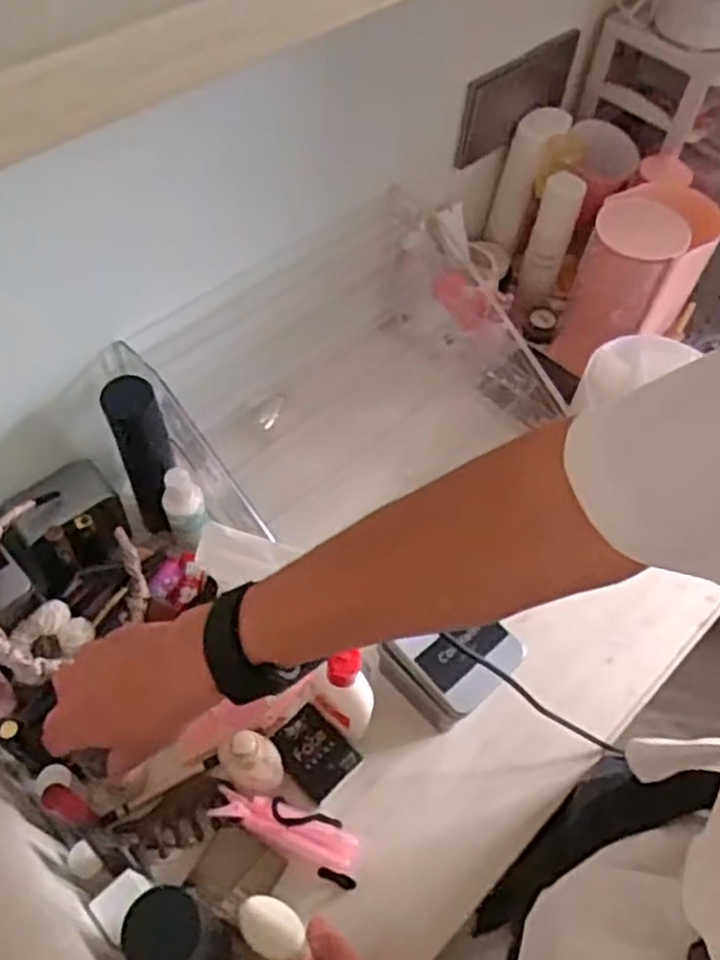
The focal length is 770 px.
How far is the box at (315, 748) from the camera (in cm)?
59.8
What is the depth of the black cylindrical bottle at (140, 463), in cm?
63.7
